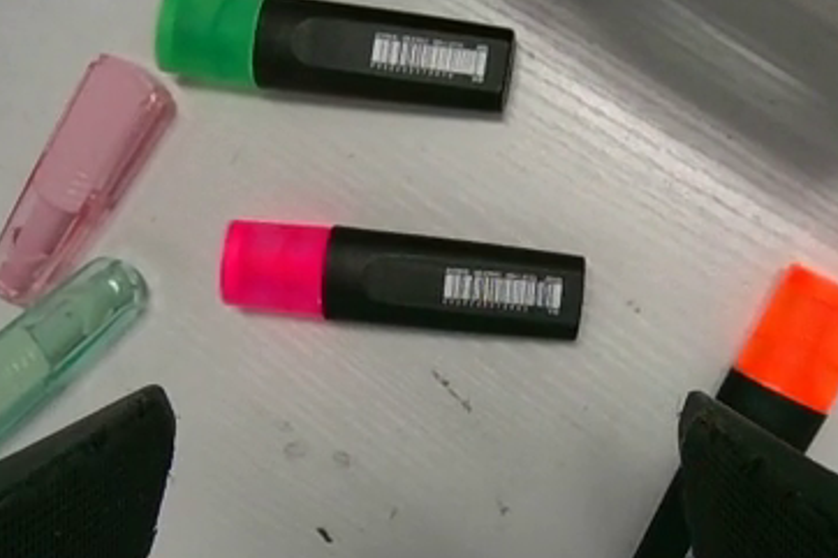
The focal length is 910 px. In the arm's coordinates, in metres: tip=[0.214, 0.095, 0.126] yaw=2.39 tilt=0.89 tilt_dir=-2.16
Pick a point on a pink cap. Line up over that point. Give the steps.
Pink cap: at (272, 265)
Going straight down, the gripper lands at: (519, 360)
Offset right in the picture ≈ -0.070 m
Offset up in the picture ≈ 0.026 m
Picture right, in the arm's axes = (cos(yaw), sin(yaw)) = (cos(2.39), sin(2.39)) = (-0.731, 0.683)
Picture up, in the arm's axes = (-sin(yaw), cos(yaw)) = (-0.683, -0.731)
Move = offset right · picture right + offset up · picture up = -0.070 · (-0.731, 0.683) + 0.026 · (-0.683, -0.731) = (0.033, -0.067) m
Goal = tip + move = (0.214, 0.095) + (0.033, -0.067) = (0.247, 0.028) m
Distance to move = √(0.033² + (-0.067)²) = 0.075 m
Lined up to begin with (within 0.02 m)? 0.075 ≥ 0.02, so no
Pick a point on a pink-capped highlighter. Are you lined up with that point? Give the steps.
Pink-capped highlighter: at (119, 114)
Going straight down, the gripper lands at: (519, 360)
Offset right in the picture ≈ -0.121 m
Offset up in the picture ≈ 0.072 m
Picture right, in the arm's axes = (cos(yaw), sin(yaw)) = (cos(2.39), sin(2.39)) = (-0.731, 0.683)
Picture up, in the arm's axes = (-sin(yaw), cos(yaw)) = (-0.683, -0.731)
Move = offset right · picture right + offset up · picture up = -0.121 · (-0.731, 0.683) + 0.072 · (-0.683, -0.731) = (0.039, -0.135) m
Goal = tip + move = (0.214, 0.095) + (0.039, -0.135) = (0.253, -0.040) m
Distance to move = √(0.039² + (-0.135)²) = 0.141 m
Lined up (within 0.02 m)? 0.141 ≥ 0.02, so no
